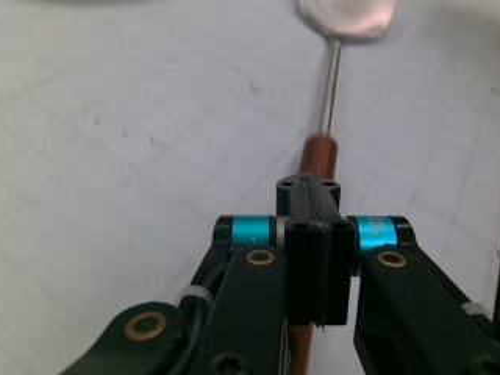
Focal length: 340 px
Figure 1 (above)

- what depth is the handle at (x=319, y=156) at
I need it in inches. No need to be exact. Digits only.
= 7
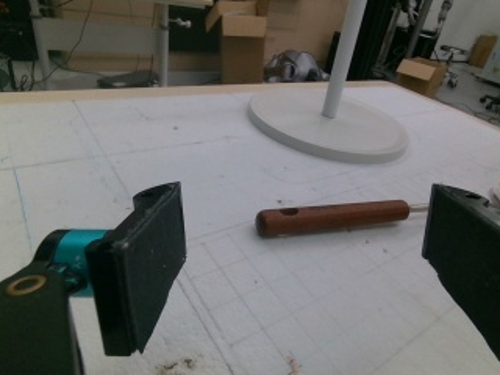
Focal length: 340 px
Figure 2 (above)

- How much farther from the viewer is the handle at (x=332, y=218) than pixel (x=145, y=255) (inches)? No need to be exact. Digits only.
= 7
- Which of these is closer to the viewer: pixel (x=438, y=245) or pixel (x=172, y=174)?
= pixel (x=438, y=245)
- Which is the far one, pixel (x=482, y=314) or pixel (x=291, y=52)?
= pixel (x=291, y=52)
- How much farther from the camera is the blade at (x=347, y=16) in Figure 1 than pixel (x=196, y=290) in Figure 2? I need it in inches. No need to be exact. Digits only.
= 3
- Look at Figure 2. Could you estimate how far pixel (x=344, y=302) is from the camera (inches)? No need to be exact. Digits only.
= 8
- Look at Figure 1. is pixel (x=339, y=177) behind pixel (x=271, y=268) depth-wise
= yes
